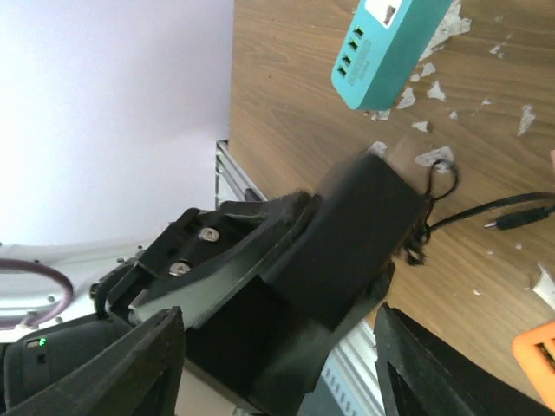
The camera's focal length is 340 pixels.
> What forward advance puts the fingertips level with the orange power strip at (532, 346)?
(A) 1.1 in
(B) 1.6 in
(B) 1.6 in
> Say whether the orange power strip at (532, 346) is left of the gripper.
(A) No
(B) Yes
(A) No
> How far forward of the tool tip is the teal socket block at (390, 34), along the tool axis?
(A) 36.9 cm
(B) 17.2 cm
(B) 17.2 cm
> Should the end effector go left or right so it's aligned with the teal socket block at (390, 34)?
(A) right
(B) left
(A) right
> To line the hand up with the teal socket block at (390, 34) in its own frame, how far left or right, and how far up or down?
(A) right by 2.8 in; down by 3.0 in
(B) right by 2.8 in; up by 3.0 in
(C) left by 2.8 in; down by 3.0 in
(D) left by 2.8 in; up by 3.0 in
(B) right by 2.8 in; up by 3.0 in
